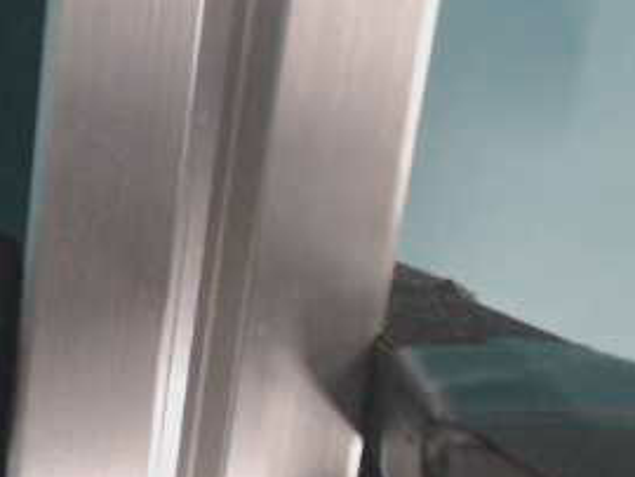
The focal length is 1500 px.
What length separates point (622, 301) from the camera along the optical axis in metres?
0.191

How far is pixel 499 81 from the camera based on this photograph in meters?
0.177

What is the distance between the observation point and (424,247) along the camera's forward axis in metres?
0.187

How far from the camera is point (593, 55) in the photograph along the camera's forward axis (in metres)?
0.177

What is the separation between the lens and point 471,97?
0.177 m

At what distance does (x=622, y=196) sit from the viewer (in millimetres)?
184

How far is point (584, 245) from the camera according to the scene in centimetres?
18.6

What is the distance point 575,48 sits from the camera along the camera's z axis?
0.176 metres

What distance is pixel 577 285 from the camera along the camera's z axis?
7.46 inches
